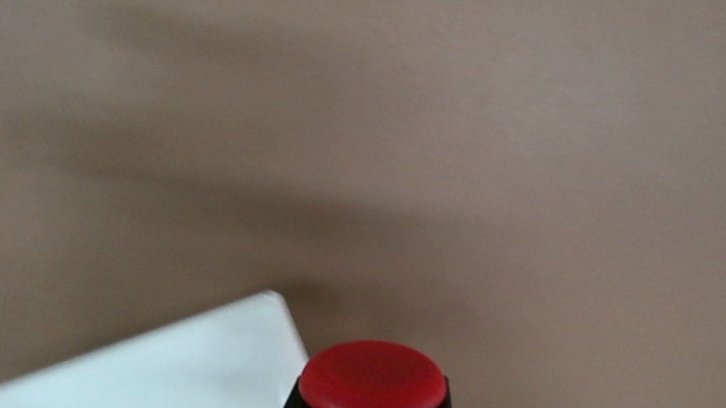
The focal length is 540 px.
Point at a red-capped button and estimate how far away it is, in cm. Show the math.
Pixel: (371, 386)
Opposite edges: (300, 388), (445, 388)
Apparent size = 445 - 300 = 145 px
Actual size: about 3.7 cm
Distance from the camera = focal length * actual size / apparent size = 540 * 3.7 / 145 = 13.8 cm
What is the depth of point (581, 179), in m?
0.384
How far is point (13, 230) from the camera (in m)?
0.367
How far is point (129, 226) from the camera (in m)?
0.370
